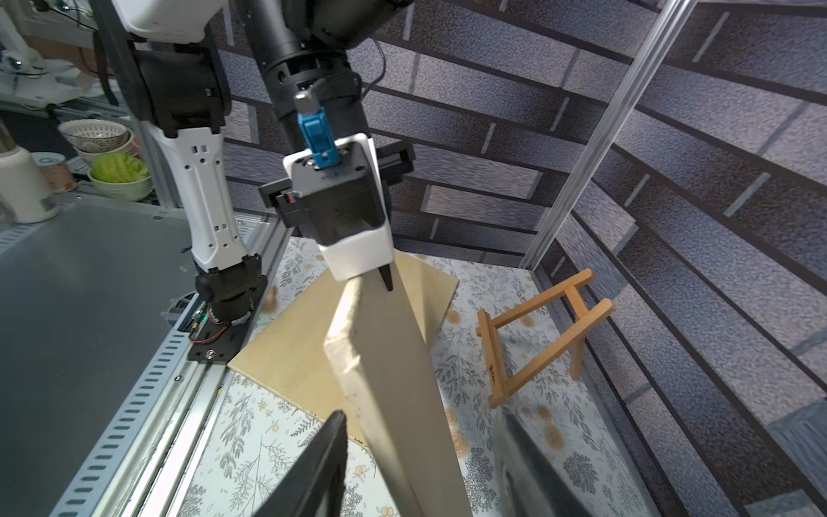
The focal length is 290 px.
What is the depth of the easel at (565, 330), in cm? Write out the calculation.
Real size: about 23.0 cm
Edge pixels: (486, 361), (610, 313)
Size in pixels = sqrt((610 - 486)^2 + (361 - 313)^2) = 133 px
Distance = focal length * real size / size in pixels = 290 * 23.0 / 133 = 50.2 cm
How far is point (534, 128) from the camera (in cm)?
70.1
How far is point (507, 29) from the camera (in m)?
0.575
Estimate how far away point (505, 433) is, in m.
0.087
